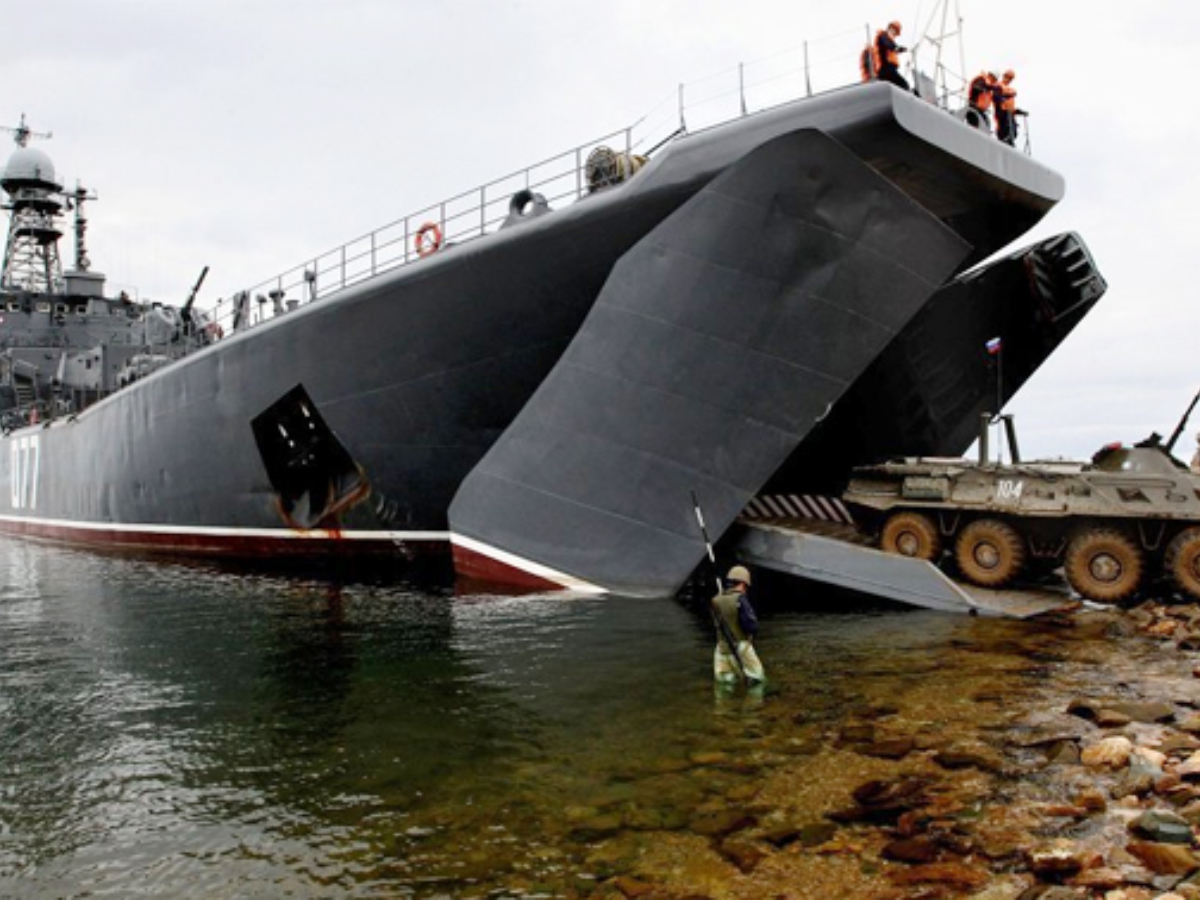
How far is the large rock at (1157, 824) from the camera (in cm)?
461.3
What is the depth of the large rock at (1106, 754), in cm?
591.0
